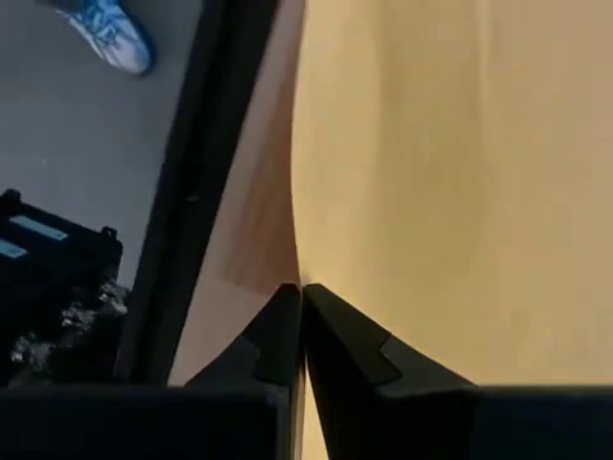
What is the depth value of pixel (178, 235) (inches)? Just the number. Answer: 5.0
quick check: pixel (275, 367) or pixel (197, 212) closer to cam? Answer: pixel (275, 367)
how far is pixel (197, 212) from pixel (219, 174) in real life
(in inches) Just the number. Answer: 0.6
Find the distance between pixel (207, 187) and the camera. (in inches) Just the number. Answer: 4.8
